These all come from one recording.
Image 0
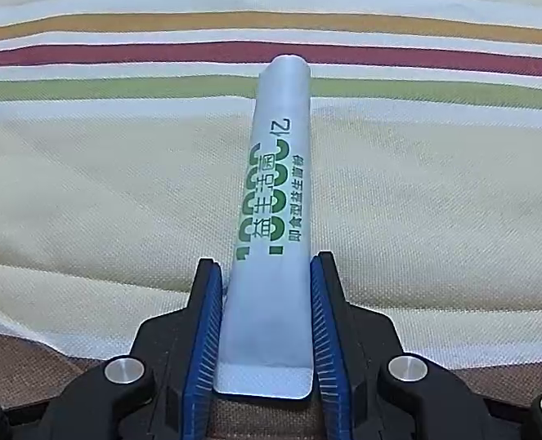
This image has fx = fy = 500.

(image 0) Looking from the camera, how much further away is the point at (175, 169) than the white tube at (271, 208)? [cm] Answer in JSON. {"answer_cm": 2.3}
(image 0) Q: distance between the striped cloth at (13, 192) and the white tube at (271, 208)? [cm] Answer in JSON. {"answer_cm": 8.3}
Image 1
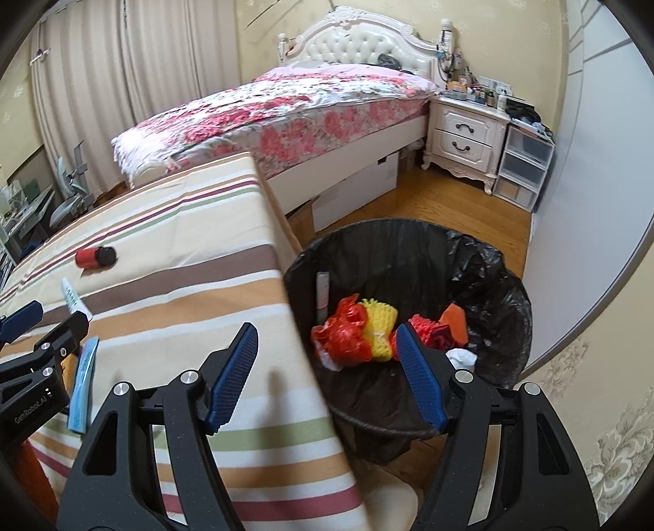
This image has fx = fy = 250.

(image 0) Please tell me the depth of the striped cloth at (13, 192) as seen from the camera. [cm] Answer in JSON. {"answer_cm": 14.4}
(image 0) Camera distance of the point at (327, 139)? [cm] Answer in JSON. {"answer_cm": 15.5}
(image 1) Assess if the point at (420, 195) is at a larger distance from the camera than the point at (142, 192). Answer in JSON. {"answer": true}
